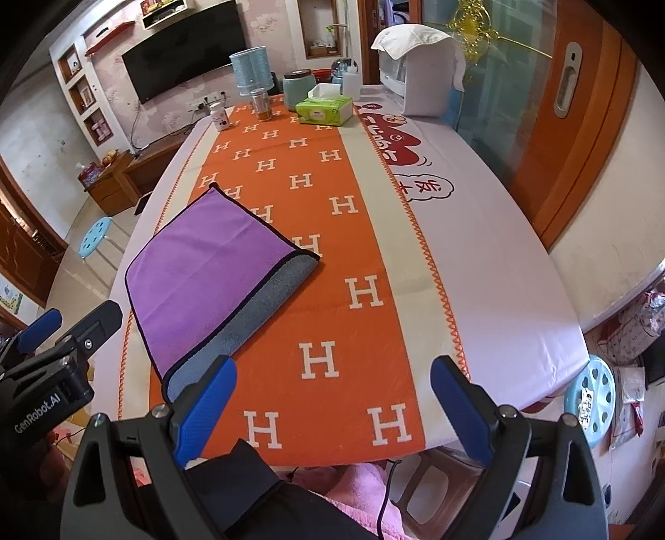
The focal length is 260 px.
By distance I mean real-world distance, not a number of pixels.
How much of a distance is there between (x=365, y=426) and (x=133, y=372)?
36.4 centimetres

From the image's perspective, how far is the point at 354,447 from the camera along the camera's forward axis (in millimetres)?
243

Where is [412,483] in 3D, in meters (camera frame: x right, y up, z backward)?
(0.278, -0.696, -0.664)

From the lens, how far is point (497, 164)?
20.07 inches

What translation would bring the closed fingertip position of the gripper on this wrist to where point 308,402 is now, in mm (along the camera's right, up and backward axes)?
(-31, -99, -145)

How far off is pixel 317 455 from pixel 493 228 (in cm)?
44.5

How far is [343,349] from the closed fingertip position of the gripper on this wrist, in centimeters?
18.0

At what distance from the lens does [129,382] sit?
29.3 centimetres

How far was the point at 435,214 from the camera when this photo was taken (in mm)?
403

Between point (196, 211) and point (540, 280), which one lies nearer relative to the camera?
point (540, 280)

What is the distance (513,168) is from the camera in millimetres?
438

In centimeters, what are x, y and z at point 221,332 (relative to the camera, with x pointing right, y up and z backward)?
(-14.8, -6.2, -31.0)

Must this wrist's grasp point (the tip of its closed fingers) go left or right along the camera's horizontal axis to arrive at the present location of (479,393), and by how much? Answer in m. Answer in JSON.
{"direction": "right", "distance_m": 0.054}

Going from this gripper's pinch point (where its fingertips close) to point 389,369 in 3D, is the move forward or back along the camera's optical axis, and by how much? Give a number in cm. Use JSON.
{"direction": "forward", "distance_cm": 15.7}

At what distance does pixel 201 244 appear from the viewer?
0.409 meters

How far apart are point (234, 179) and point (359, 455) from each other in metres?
0.569

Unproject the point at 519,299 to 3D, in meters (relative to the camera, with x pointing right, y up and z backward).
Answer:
(0.282, -0.021, -0.311)

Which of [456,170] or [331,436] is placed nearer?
[331,436]

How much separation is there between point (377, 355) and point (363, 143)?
0.482 metres

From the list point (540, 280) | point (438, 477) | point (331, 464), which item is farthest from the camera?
point (438, 477)

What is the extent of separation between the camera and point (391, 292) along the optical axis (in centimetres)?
33.6

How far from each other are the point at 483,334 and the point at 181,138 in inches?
95.76

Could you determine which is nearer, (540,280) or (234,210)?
(540,280)

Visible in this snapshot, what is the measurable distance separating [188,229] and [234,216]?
10.4cm

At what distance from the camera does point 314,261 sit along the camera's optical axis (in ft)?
1.164

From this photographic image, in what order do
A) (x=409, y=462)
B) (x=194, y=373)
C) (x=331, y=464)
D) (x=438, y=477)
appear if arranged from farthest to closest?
(x=409, y=462)
(x=438, y=477)
(x=194, y=373)
(x=331, y=464)

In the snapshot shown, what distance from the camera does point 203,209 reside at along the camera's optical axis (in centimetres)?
45.9
